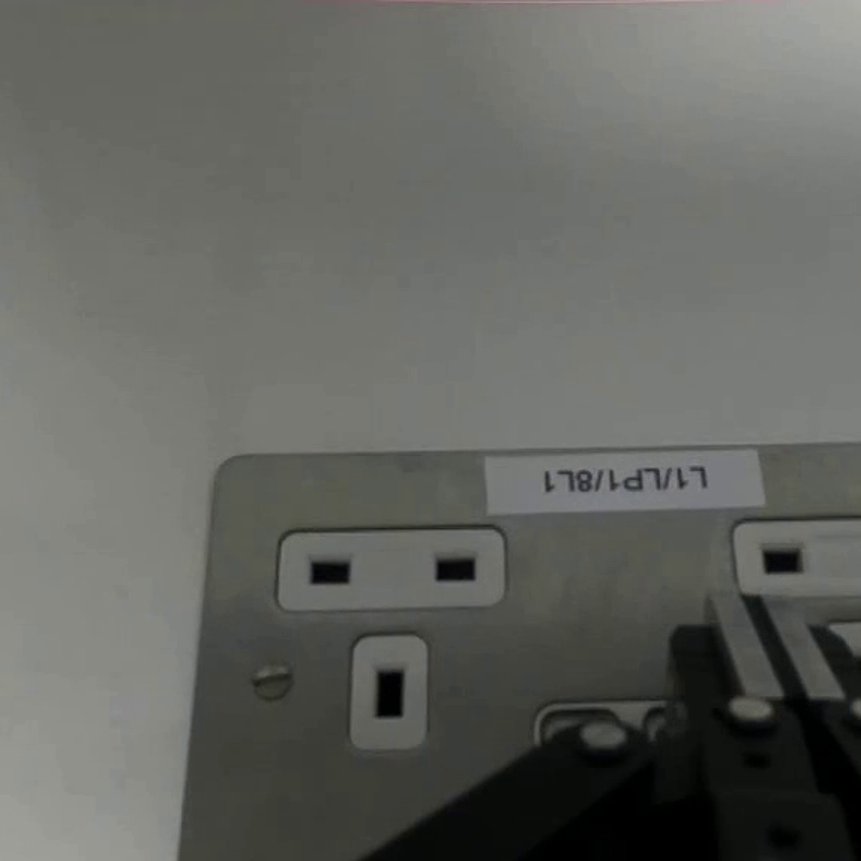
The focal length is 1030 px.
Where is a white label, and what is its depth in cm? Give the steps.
Location: (627, 482)
Edges: (485, 486), (762, 477)
Span in the image = √((762 - 485)² + (486 - 477)²) = 277 px
Physical span ≈ 5.2 cm
Distance from the camera = focal length × physical span / span in the image = 1030 × 5.2 / 277 = 19.3 cm
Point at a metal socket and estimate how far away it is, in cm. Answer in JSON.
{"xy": [605, 602], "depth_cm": 18.2}
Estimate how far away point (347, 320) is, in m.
0.203
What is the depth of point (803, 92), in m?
0.227
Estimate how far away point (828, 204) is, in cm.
21.6
